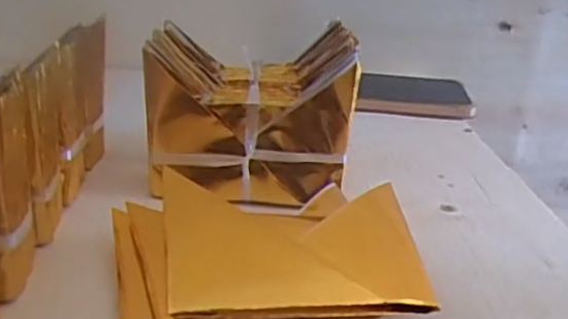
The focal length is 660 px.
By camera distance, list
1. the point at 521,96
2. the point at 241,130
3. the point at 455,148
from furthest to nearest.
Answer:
the point at 521,96 → the point at 455,148 → the point at 241,130

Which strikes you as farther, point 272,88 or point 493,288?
point 272,88

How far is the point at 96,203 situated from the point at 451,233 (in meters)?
0.172

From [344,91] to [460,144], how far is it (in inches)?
6.21

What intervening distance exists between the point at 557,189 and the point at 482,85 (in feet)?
0.464

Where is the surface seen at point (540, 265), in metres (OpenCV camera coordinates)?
(0.112, 0.047, 0.290)

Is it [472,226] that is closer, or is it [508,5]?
[472,226]

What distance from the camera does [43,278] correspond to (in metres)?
0.260

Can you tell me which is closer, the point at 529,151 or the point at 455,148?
the point at 455,148

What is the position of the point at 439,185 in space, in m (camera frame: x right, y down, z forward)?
(0.086, 0.014, 0.367)

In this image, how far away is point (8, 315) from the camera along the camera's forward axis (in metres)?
0.235

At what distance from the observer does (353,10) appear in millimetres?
532

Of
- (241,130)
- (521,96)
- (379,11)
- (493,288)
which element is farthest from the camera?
(521,96)

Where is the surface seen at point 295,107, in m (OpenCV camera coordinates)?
(0.006, -0.024, 0.313)

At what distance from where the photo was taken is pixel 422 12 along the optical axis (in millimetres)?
538

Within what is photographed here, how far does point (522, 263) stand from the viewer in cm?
29.0

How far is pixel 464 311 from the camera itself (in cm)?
25.5

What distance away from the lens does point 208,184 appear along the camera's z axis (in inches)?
12.78

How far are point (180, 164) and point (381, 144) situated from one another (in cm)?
15.1

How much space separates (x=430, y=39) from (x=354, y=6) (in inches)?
2.76

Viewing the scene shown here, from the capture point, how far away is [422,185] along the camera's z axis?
364mm

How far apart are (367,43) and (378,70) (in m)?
0.024

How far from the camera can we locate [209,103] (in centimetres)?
31.3
